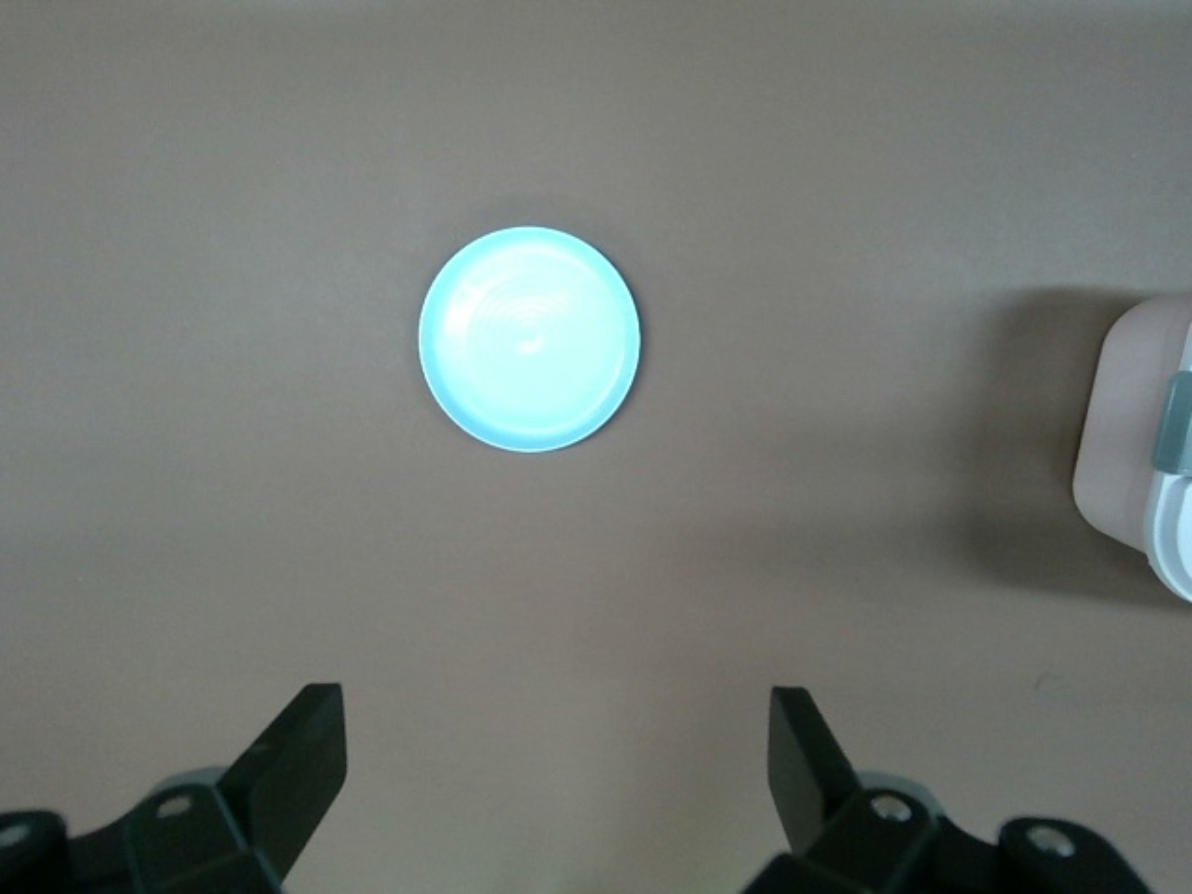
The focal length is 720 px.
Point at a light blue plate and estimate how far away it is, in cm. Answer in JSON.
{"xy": [528, 326], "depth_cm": 60.9}
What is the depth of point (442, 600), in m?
0.657
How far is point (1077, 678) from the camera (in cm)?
63.7
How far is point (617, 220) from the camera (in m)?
0.600
